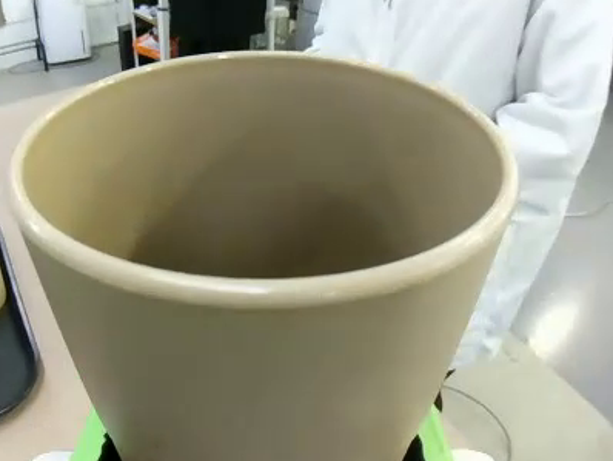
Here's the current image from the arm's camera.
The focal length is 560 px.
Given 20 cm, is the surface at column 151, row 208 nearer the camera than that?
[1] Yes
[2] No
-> [1] Yes
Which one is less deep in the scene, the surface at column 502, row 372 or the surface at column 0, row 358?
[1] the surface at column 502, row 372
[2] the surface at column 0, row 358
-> [2] the surface at column 0, row 358
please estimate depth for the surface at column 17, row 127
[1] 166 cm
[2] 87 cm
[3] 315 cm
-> [2] 87 cm
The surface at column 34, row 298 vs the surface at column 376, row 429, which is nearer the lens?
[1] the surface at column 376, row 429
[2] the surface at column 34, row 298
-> [1] the surface at column 376, row 429
